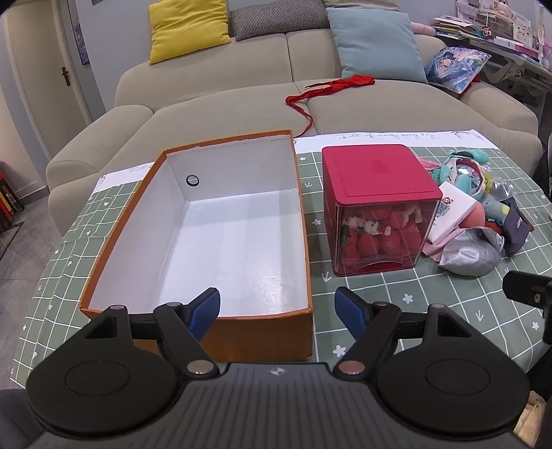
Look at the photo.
Question: how far away is the point at (x=225, y=180) from the camera in this shot
Answer in a sentence.
Answer: As far as I can tell, the point at (x=225, y=180) is 42.7cm from the camera.

Question: Give the 3D distance separating the point at (x=330, y=342) and the point at (x=422, y=100). Answer in a sentence.
Answer: Going straight from the point at (x=330, y=342) to the point at (x=422, y=100) covers 90.2cm.

Question: Which is the more faraway one, the point at (x=338, y=181) or the point at (x=289, y=202)? Answer in a sentence.
Answer: In terms of distance to the camera, between the point at (x=338, y=181) and the point at (x=289, y=202) the larger belongs to the point at (x=289, y=202).

Question: I want to know how far the point at (x=330, y=342) is from the camera. Tell me briefly.
Answer: The point at (x=330, y=342) lies at roughly 25.2cm from the camera.

Question: Compared to the point at (x=209, y=221), how much farther from the lens is the point at (x=422, y=100)? Answer in a sentence.
Answer: The camera's distance to the point at (x=422, y=100) is greater than its distance to the point at (x=209, y=221) by 32.8cm.

Question: distance between the point at (x=225, y=180) and the point at (x=289, y=202)? Answer in a sentence.
Answer: The point at (x=225, y=180) and the point at (x=289, y=202) sit about 11.6cm from each other.

Question: What distance separates the point at (x=285, y=123) from the camera? Answer in a sentence.
Answer: The range from the camera to the point at (x=285, y=123) is 69.4cm.

Question: Determine the distance from the point at (x=285, y=123) to the point at (x=338, y=181). Answer in a sentence.
Answer: Measured in 3D, the distance from the point at (x=285, y=123) to the point at (x=338, y=181) is 51.1cm.

